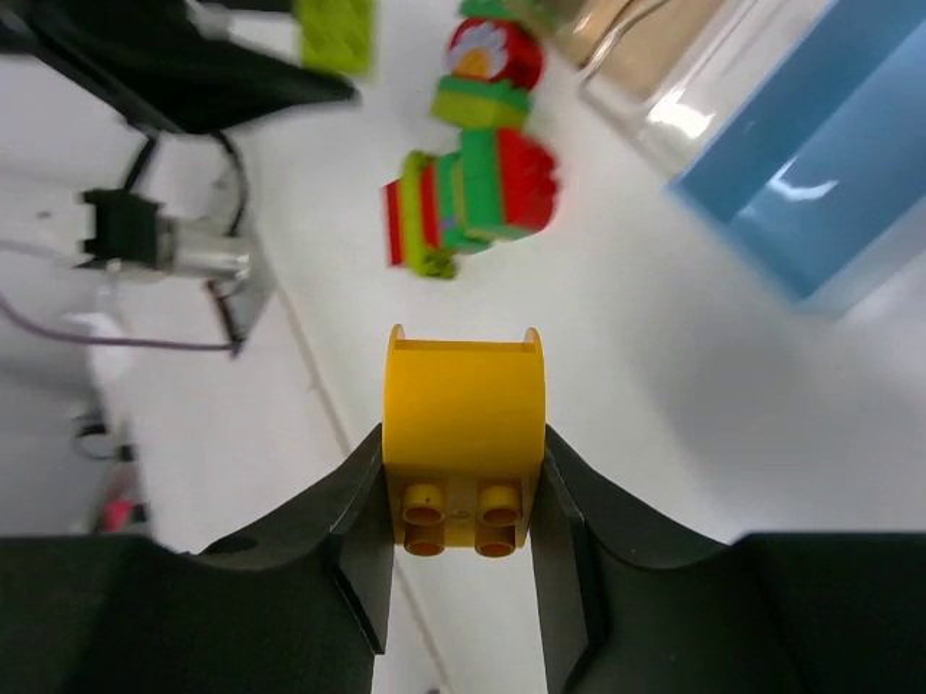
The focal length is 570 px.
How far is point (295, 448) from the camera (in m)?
0.576
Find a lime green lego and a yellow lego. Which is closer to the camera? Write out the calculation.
Lime green lego: pixel (336, 25), depth ~ 23.0 cm
Yellow lego: pixel (465, 404), depth ~ 11.2 cm
Depths: 11.2 < 23.0
Closer to the camera: yellow lego
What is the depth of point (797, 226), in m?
0.264
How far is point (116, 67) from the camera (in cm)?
20.7
